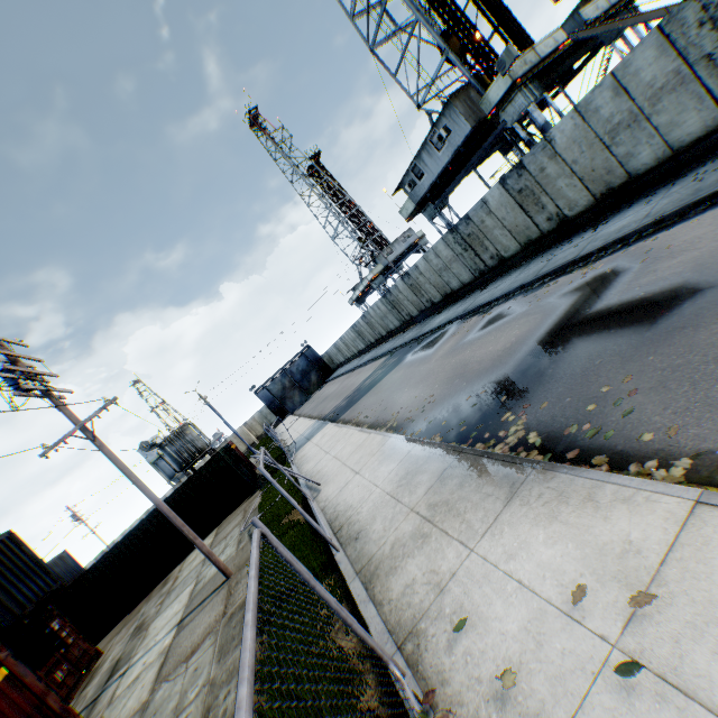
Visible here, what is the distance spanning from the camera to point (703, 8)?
26.1 ft

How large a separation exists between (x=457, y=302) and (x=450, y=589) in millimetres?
19010

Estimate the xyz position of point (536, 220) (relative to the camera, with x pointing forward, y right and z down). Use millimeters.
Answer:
(14422, 7143, -5566)

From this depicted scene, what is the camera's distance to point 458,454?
6.44 m

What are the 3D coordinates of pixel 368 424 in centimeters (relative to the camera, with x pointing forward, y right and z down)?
(1402, 37, 256)

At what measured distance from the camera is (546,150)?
12352mm

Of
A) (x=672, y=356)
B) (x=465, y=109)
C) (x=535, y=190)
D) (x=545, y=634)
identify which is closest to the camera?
(x=545, y=634)

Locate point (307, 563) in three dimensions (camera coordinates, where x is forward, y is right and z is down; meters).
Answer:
(7.50, -1.07, 4.28)

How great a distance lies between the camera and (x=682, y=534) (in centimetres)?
281

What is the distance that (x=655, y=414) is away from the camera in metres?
4.22

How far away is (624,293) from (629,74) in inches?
271

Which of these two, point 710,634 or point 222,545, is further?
point 222,545

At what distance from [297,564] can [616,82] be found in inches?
544

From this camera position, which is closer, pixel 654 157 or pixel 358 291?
pixel 654 157

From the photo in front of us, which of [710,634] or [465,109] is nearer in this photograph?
[710,634]

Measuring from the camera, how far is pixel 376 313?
3206cm

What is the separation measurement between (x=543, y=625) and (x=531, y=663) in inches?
12.0

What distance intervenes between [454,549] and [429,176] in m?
21.9

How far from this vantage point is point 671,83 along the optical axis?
9102mm

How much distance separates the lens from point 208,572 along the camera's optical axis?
42.1 feet

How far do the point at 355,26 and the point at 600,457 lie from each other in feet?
95.9

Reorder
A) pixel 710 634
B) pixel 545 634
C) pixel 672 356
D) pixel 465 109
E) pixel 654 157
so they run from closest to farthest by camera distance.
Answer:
pixel 710 634
pixel 545 634
pixel 672 356
pixel 654 157
pixel 465 109

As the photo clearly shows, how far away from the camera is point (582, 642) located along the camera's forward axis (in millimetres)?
2721
